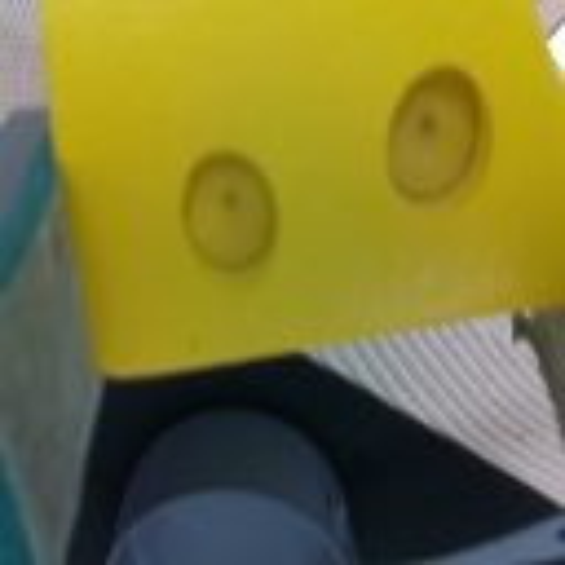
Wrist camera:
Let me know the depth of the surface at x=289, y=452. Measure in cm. Roughly 21.7 centimetres.
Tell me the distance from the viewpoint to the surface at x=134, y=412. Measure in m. Roughly 0.219 metres.
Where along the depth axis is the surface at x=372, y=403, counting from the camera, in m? Roughly 0.221 metres.
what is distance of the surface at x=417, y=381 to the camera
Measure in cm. Roughly 21.6 centimetres.
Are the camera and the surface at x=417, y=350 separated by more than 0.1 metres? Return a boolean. True
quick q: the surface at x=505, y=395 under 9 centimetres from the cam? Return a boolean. False
